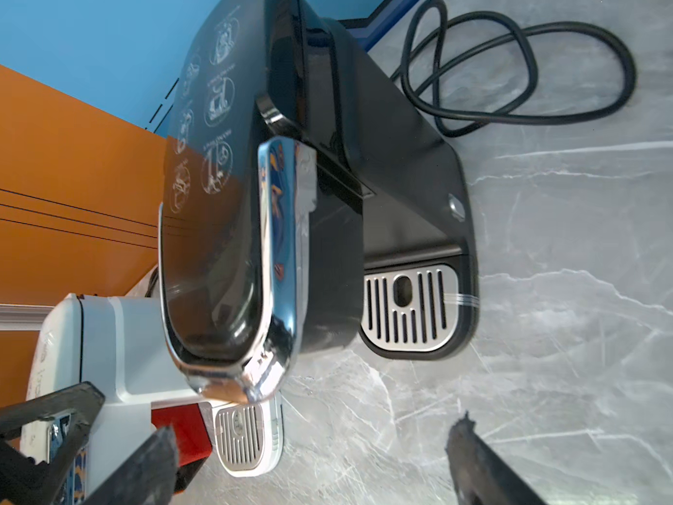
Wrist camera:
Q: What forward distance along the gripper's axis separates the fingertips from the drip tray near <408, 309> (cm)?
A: Roughly 19.5 cm.
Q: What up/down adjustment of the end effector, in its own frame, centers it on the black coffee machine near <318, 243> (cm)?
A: You'd move 2.5 cm up.
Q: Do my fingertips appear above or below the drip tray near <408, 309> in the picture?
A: In the picture, the fingertips are below the drip tray near <408, 309>.
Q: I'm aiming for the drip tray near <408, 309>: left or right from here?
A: Should be right.
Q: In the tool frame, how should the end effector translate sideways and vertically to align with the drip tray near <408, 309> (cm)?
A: You'd move 8.9 cm right and 9.2 cm down.
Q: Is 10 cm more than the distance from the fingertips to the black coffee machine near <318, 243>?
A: yes
